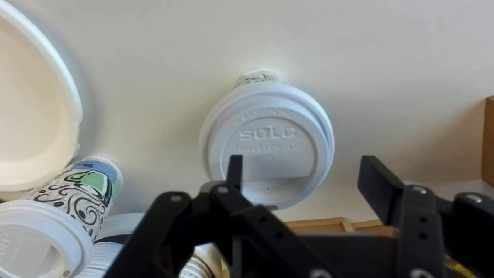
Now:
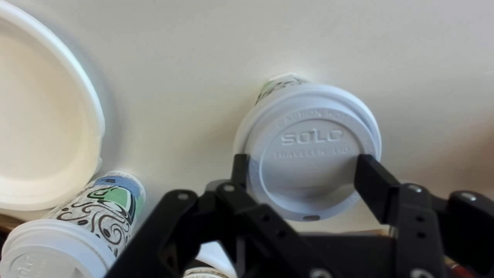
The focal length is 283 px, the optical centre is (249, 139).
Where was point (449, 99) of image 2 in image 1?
[405, 100]
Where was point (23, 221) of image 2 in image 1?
[2, 200]
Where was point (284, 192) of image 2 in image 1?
hidden
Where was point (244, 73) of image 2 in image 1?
[218, 68]
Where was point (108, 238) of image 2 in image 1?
[83, 218]
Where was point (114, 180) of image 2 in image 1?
[91, 165]
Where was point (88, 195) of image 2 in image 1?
[65, 178]
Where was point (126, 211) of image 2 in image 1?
[102, 194]
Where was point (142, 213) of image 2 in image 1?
[120, 197]
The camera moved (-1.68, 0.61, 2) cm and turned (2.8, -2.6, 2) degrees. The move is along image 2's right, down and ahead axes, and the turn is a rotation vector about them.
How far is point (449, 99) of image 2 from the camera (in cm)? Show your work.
Match in image 1: (405, 100)
Lens distortion: small
With the camera's turn undone = (405, 100) rotated by (-2.8, 2.6, -2) degrees = (420, 107)
Parallax in x = 420 - 449 = -29 px
Pixels from centre = 420 - 249 = 171 px
Depth = (focal length · move right - pixels from centre · move ahead) / parallax = (283 · (-1.68) - 171 · 2) / (-29) = (-475.44 - 342) / (-29) = -817.44 / (-29) = 28.2 cm
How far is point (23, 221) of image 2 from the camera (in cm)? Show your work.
Match in image 1: (2, 200)
Lens distortion: small
With the camera's turn undone = (2, 200) rotated by (-2.8, 2.6, -2) degrees = (23, 220)
Parallax in y = 220 - 221 = -1 px, too small to triangulate
Depth ≈ 35.4 cm
